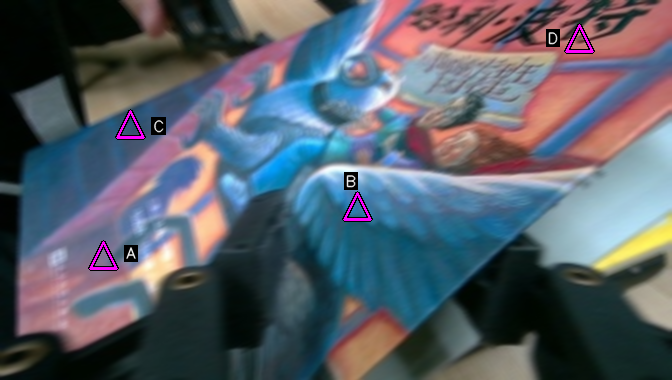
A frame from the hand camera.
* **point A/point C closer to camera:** point A
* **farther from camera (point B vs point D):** point D
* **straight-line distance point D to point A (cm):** 18.9
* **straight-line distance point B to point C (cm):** 12.6
